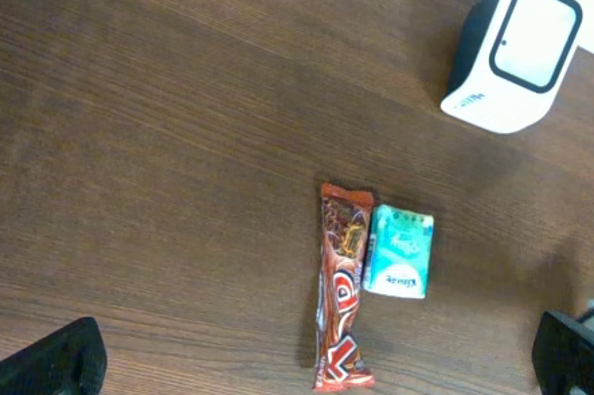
1. what's the forward distance to the green packet from the fingertips along the tool axis
(Unit: m)
0.255 meters.
2. Left or right of the gripper: the green packet?
Right.
